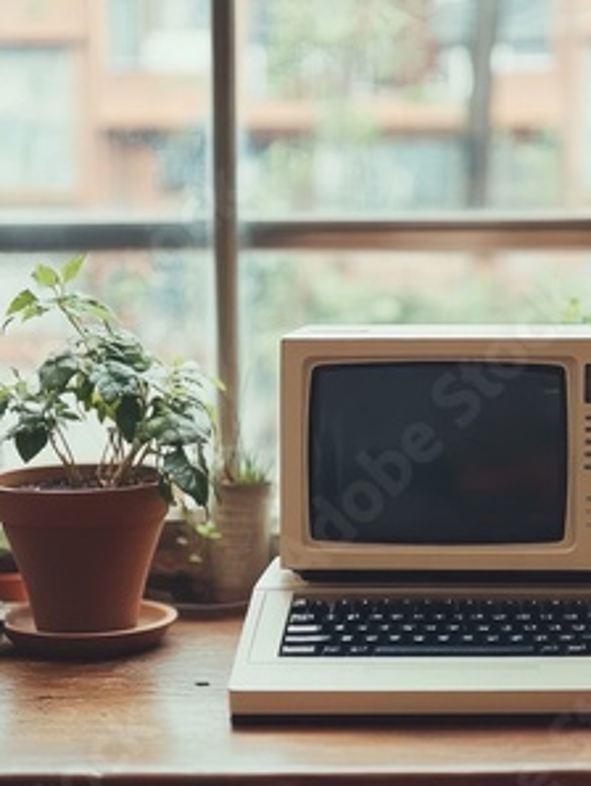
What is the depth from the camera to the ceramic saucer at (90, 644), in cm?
172.5
